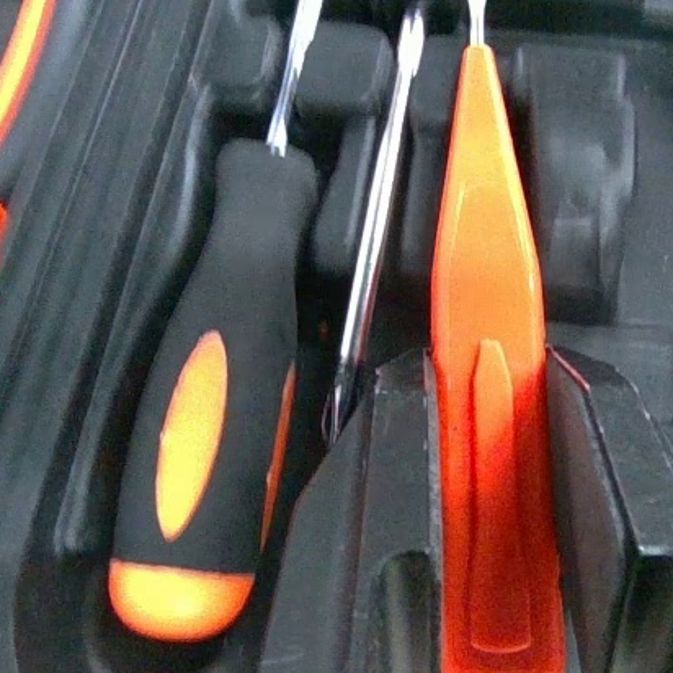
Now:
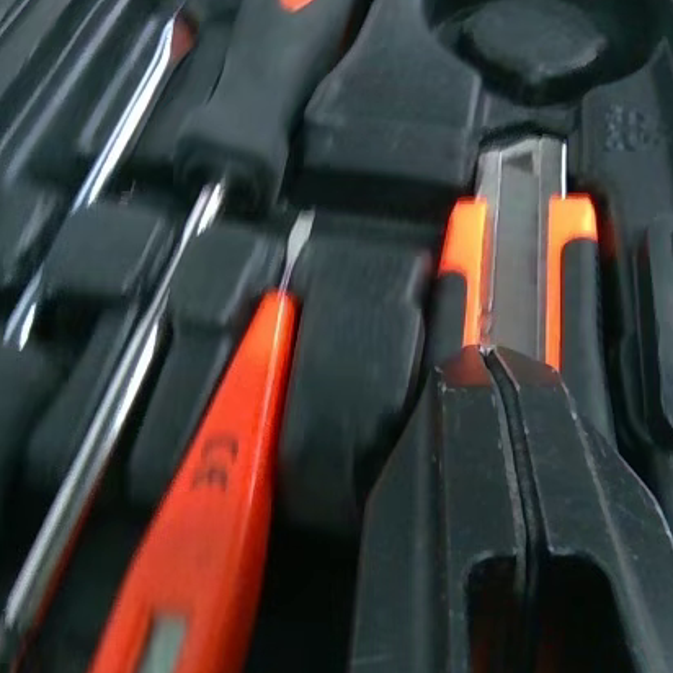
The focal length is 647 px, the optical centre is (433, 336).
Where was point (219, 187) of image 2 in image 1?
[419, 9]
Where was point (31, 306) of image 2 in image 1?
[281, 119]
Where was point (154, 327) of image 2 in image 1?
[393, 131]
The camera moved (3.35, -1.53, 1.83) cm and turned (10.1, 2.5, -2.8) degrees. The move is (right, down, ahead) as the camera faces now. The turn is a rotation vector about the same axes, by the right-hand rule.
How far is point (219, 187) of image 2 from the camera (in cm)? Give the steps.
Match in image 1: (419, 9)
Lens distortion: small
With the camera's turn undone = (419, 9) rotated by (-10.1, -2.5, 2.8) degrees = (405, 140)
Shift in x = 405 - 219 = 186 px
Pixels from centre = 405 - 433 = -28 px
Depth = (focal length · move right - pixels from centre · move ahead) / shift = (647 · 3.35 - (-28) · 1.83) / 186 = (2167.45 - (-51.24)) / 186 = 2218.69 / 186 = 11.9 cm
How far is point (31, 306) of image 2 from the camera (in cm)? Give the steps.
Match in image 1: (281, 119)
Lens distortion: small
With the camera's turn undone = (281, 119) rotated by (-10.1, -2.5, 2.8) degrees = (266, 231)
Shift in x = 266 - 31 = 235 px
Pixels from centre = 266 - 433 = -167 px
Depth = (focal length · move right - pixels from centre · move ahead) / shift = (647 · 3.35 - (-167) · 1.83) / 235 = (2167.45 - (-305.61)) / 235 = 2473.06 / 235 = 10.5 cm
